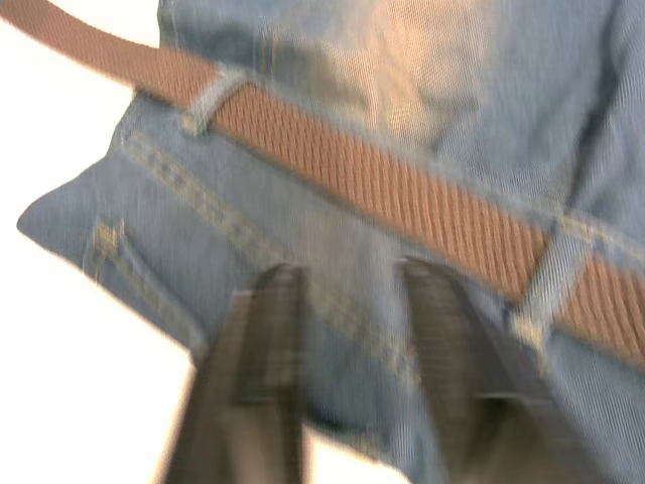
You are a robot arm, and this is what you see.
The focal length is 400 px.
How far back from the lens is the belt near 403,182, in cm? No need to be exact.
14
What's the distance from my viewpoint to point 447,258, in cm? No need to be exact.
13
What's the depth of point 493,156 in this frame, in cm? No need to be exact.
13
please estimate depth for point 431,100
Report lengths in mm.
145
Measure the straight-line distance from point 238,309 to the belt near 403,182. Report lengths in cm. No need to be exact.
8
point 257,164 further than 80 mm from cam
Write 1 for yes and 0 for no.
1
